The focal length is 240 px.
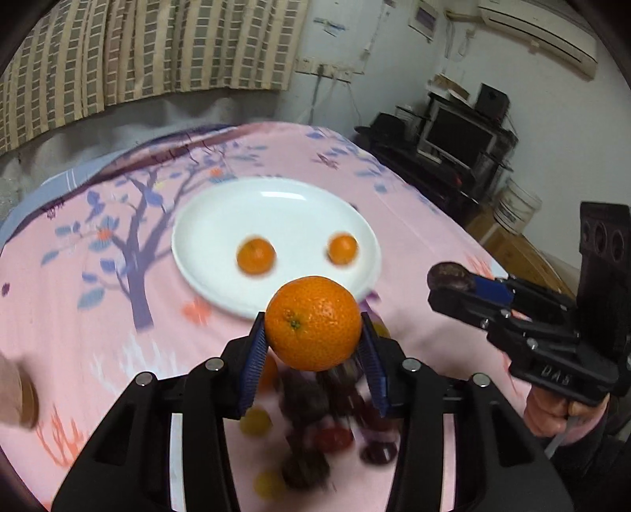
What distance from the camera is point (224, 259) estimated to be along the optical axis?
0.272m

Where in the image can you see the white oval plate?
(221, 221)

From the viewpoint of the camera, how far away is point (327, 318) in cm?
9.8

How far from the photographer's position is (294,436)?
0.529 ft

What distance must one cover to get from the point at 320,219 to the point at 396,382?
31.3cm

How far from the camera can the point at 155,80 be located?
21.14 inches

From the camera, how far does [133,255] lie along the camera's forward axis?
9.66 inches

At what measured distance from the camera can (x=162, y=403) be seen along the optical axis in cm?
5.9

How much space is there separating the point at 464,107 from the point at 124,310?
64.63 inches

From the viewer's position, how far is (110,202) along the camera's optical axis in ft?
0.966

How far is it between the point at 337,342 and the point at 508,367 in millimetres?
318

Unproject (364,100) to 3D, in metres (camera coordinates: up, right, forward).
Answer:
(0.920, 0.301, 1.164)

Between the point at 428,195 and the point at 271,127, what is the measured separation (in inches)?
30.87

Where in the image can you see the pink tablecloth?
[79,335]

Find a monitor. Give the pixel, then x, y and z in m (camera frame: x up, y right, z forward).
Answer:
(458,138), at (0.734, 0.884, 1.141)

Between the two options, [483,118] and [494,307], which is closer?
[494,307]

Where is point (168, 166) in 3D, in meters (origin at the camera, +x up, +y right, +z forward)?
(0.185, -0.287, 0.397)

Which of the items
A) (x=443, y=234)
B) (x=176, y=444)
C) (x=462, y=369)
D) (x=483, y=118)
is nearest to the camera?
(x=176, y=444)

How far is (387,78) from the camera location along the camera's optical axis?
3.608 feet

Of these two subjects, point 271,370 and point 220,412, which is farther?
point 271,370
